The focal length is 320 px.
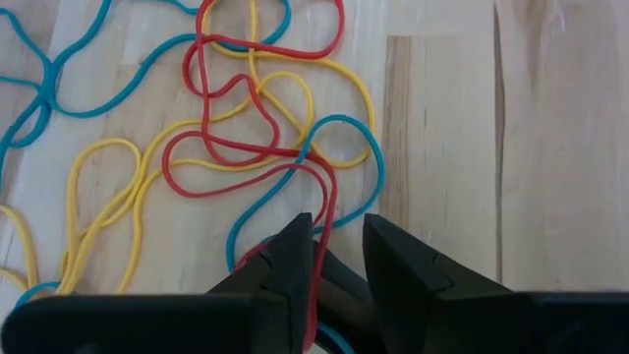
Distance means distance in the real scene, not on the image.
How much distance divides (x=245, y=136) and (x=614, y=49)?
0.493 ft

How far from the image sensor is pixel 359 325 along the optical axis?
0.113m

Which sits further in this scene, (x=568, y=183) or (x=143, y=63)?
(x=143, y=63)

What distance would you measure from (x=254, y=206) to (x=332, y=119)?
49 mm

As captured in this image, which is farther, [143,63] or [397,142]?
[143,63]

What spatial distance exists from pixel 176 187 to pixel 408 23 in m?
0.124

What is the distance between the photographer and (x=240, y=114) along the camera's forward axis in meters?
0.144

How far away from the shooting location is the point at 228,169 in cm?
14.0

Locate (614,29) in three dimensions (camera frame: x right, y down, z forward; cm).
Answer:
(11.7, -5.7, 12.3)

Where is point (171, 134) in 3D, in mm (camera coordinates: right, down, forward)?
(-65, -19, 148)

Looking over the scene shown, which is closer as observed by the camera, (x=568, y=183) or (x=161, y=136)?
(x=568, y=183)

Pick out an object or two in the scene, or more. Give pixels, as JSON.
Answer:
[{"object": "red band", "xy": [327, 201]}]

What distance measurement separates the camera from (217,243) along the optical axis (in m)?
0.135

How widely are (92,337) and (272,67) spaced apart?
0.423 feet

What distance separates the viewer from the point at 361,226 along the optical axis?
0.126 metres

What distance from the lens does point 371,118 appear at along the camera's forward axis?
0.435 ft

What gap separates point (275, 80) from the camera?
144 millimetres

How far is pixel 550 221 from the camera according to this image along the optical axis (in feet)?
0.378
